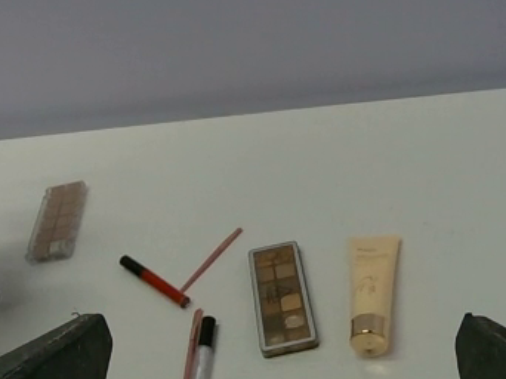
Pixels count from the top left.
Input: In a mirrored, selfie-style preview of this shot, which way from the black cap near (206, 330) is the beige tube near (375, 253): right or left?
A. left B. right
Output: A
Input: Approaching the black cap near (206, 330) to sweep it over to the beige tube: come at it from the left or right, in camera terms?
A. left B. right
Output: A
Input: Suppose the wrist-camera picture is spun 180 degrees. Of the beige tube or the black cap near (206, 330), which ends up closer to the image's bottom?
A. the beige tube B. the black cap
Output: A
